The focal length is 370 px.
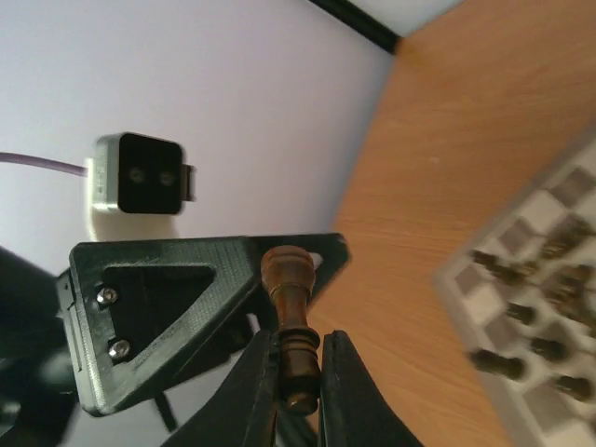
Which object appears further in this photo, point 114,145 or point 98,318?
point 114,145

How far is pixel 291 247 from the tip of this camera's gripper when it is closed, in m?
0.031

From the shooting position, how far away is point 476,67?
490 millimetres

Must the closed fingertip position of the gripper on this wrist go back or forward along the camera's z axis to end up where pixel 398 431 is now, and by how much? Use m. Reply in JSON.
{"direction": "back", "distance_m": 0.045}

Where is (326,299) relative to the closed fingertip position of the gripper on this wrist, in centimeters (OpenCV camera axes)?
(4.8, 10.1, 53.1)

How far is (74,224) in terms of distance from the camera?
0.591 metres

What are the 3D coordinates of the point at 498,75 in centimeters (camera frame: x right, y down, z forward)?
(24.9, -18.1, 44.7)

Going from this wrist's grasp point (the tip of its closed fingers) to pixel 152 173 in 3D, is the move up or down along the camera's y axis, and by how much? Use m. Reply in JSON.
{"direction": "up", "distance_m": 0.059}

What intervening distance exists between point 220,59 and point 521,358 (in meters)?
0.638

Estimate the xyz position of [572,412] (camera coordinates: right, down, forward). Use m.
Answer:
(0.183, 0.127, 0.241)

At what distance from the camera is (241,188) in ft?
2.269

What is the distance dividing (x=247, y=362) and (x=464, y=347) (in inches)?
13.79

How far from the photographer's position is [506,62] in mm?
444

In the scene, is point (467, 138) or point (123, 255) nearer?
point (123, 255)

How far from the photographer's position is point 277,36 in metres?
0.698

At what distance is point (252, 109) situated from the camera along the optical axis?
69.0cm

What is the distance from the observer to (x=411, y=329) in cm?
42.8

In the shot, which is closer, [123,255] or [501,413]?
[123,255]

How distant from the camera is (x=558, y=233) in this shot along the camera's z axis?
28.9cm

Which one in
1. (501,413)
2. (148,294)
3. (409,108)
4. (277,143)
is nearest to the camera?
(148,294)

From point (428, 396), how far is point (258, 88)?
0.576 meters

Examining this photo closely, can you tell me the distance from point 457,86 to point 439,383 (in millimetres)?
393

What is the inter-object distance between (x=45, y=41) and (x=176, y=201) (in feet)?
1.805

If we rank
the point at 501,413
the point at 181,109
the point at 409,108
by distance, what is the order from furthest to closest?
1. the point at 181,109
2. the point at 409,108
3. the point at 501,413

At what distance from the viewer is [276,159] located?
2.337ft

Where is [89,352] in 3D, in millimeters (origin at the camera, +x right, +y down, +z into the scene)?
(-78, 49, 135)

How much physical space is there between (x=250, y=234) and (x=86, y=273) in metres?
0.561
